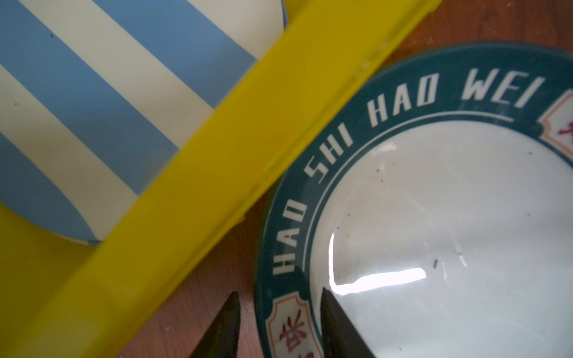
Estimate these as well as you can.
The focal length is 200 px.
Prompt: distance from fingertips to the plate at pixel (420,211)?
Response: 85mm

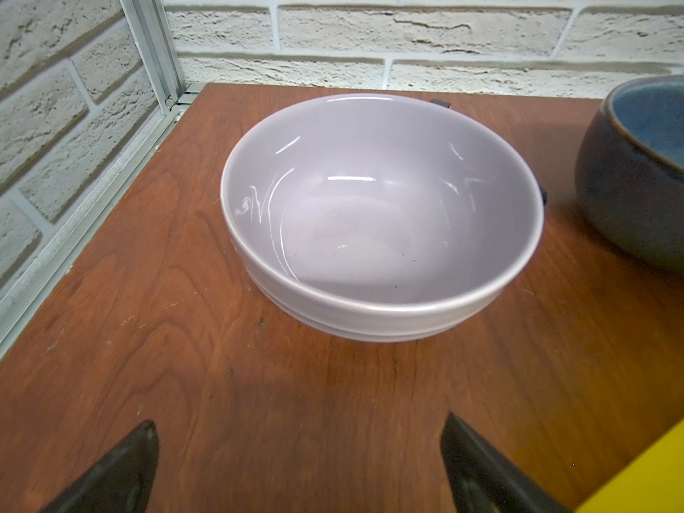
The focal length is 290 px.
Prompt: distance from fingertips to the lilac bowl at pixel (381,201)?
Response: 159mm

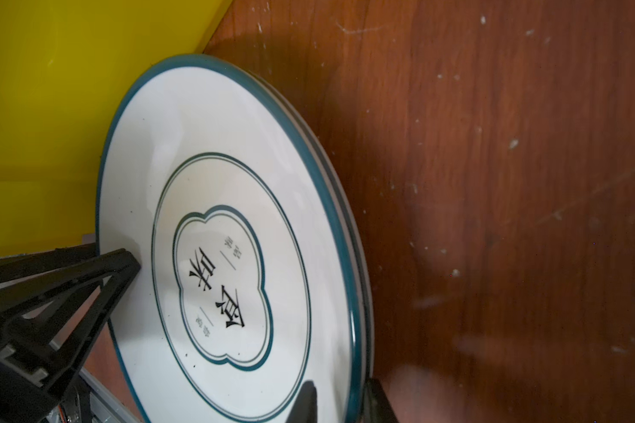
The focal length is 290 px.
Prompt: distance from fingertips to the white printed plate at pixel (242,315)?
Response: 72mm

